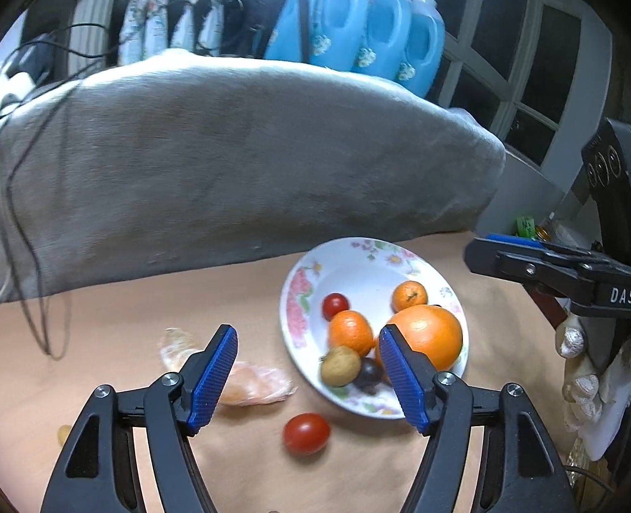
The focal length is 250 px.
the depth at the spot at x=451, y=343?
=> Approximately 157 mm.
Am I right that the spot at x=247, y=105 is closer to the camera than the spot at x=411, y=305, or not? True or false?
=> true
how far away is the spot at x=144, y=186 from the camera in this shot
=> 150 mm.
